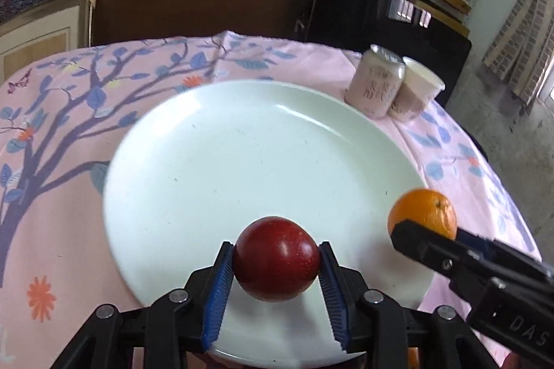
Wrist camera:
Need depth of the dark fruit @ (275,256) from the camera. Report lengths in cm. 10.2 cm
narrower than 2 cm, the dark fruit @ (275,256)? no
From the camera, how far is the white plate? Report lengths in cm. 21.5 cm
